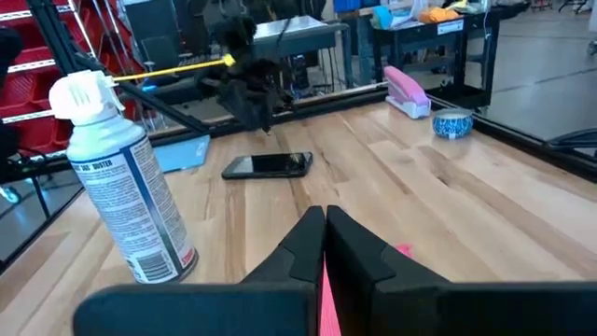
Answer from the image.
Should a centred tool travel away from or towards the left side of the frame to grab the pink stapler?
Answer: away from
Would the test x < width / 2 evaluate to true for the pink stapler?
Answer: no
